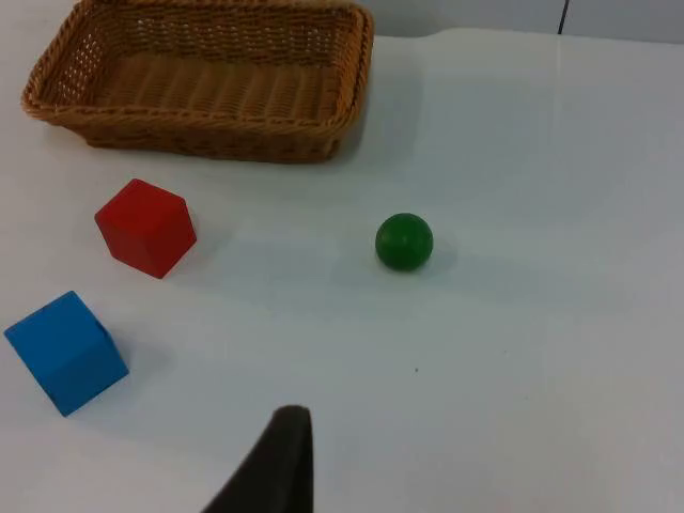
(1) Please check if the green ball's width goes beyond 2 centimeters. Answer yes or no.
Solution: yes
(2) How broad is the red cube at <146, 227>?
Solution: I'd say 6.8 centimeters.
(3) What distance is the green ball from the camera at?
Solution: That's 48.4 centimeters.
(4) Which has the larger distance to the camera, the red cube at <146, 227> or the blue cube at <66, 350>?
Solution: Probably the red cube.
